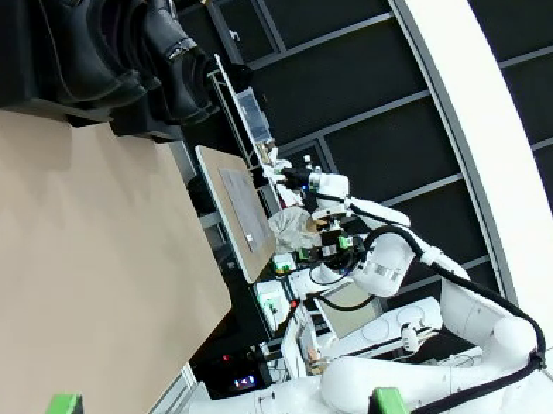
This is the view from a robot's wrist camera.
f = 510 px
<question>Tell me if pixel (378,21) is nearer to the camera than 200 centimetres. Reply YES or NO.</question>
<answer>NO</answer>
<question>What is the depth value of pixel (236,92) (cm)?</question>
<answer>502</answer>
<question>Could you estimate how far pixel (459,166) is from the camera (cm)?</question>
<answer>461</answer>
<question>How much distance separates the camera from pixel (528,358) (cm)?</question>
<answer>85</answer>
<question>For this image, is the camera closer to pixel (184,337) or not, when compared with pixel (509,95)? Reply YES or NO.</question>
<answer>YES</answer>
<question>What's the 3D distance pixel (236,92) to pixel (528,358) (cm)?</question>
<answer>449</answer>
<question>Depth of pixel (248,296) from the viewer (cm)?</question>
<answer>200</answer>
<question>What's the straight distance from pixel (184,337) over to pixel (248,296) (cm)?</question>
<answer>122</answer>
